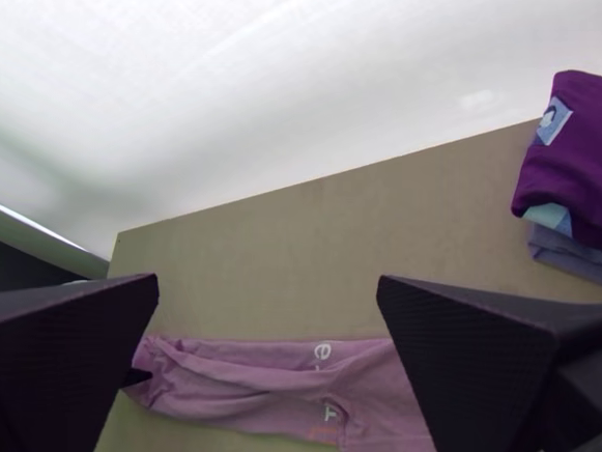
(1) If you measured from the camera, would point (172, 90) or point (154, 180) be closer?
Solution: point (172, 90)
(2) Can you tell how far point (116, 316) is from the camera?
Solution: 0.078 metres
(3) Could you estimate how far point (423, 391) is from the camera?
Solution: 0.083 metres
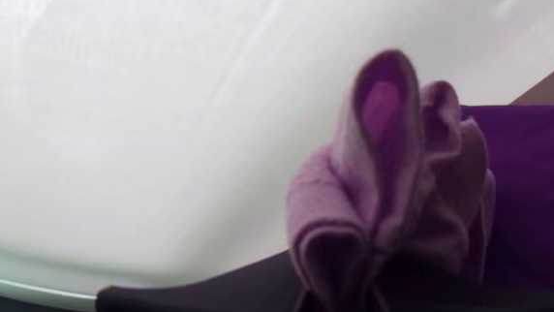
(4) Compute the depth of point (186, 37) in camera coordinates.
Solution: 0.255 metres
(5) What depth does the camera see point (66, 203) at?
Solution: 0.469 metres
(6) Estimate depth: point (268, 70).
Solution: 0.294 metres
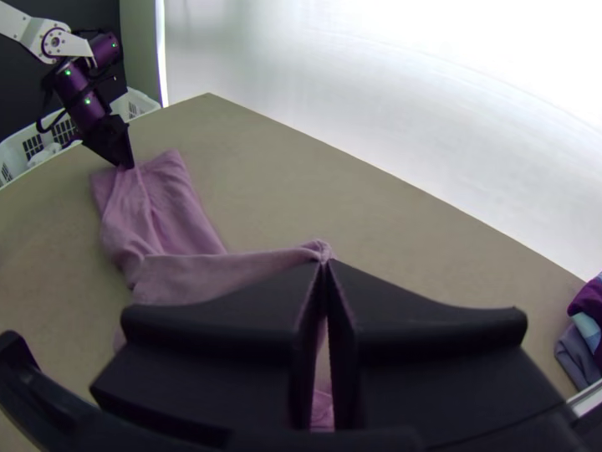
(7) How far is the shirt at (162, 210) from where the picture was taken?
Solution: 0.354 metres
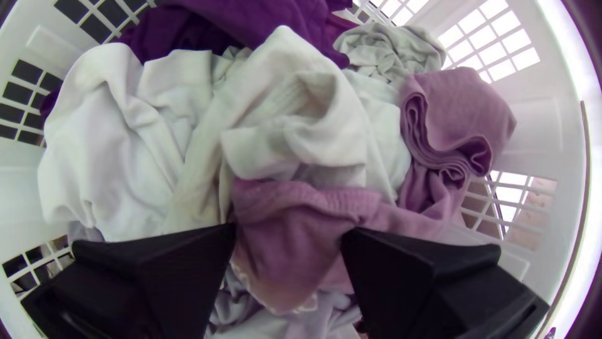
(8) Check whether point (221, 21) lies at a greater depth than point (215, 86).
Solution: no
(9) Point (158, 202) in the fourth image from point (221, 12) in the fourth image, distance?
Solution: 0.134 metres
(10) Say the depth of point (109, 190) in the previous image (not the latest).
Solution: 0.367 metres
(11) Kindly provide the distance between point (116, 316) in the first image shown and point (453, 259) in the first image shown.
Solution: 0.351 metres
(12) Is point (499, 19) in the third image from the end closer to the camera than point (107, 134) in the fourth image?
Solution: no
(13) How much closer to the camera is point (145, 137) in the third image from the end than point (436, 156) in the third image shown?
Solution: 0.060 metres
